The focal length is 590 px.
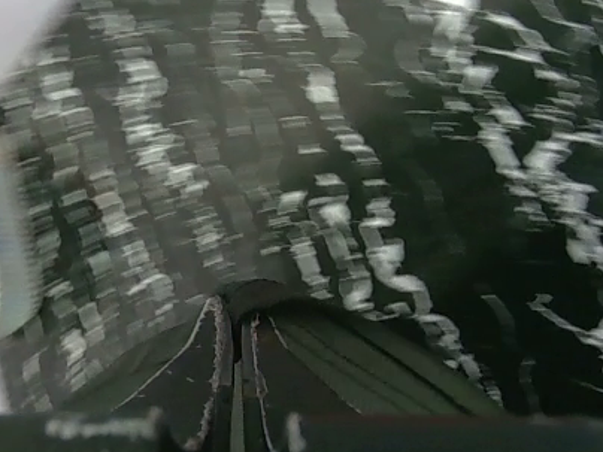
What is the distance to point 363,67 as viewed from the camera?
492mm

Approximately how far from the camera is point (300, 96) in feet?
1.734

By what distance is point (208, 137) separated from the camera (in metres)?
0.595

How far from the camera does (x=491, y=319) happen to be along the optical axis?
0.437 metres

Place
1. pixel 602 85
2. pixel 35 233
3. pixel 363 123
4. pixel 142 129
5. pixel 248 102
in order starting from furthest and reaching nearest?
pixel 35 233
pixel 142 129
pixel 248 102
pixel 363 123
pixel 602 85

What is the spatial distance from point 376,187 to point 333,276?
8.7 cm

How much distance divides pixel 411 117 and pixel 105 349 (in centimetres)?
47.0

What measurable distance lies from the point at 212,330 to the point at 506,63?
0.374 metres

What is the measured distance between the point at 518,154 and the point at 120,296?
47.1 cm

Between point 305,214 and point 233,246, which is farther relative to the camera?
point 233,246

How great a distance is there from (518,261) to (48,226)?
60.6cm

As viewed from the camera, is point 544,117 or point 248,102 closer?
point 544,117

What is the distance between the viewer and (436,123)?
458 millimetres

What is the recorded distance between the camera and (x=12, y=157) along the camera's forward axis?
822mm

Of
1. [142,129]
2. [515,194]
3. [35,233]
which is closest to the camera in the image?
[515,194]

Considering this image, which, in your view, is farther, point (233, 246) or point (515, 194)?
point (233, 246)

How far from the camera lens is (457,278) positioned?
1.480 feet

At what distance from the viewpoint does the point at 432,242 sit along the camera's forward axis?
46.2 cm

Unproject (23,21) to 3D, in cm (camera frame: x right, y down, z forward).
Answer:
(-37.1, -27.3, 74.9)

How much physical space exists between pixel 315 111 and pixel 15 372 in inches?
24.67

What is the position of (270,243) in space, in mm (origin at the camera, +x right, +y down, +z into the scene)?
(-30, 17, 552)

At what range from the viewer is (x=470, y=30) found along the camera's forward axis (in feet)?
1.450

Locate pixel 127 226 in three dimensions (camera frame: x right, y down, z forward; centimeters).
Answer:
(-20.5, 0.0, 67.4)
